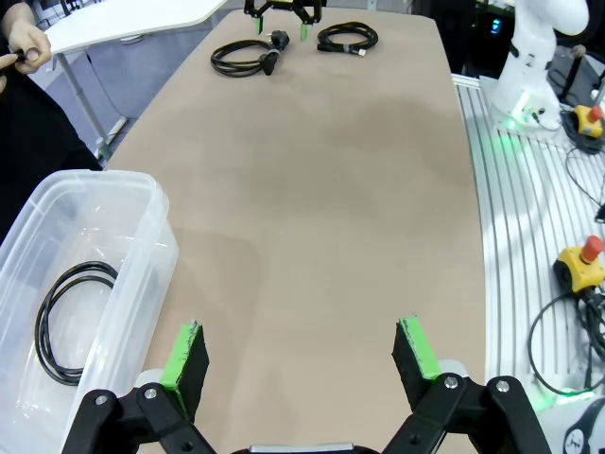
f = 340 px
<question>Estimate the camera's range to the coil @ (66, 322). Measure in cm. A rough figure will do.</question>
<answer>36</answer>
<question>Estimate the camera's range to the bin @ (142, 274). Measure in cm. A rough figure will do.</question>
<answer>31</answer>
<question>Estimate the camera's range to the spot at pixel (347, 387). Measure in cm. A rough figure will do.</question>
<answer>32</answer>
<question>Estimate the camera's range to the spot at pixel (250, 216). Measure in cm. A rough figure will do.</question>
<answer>44</answer>
